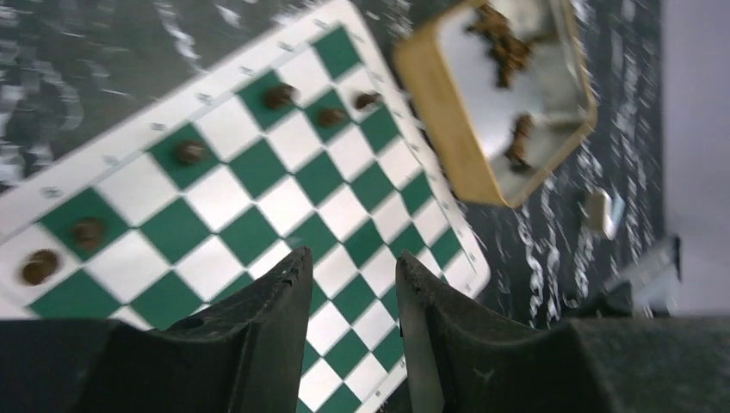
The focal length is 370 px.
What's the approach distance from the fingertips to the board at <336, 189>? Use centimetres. 13.6 centimetres.
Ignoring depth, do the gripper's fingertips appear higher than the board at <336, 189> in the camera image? No.
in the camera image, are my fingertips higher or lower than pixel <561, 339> Higher.
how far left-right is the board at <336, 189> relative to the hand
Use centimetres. Left by 1.7 centimetres.
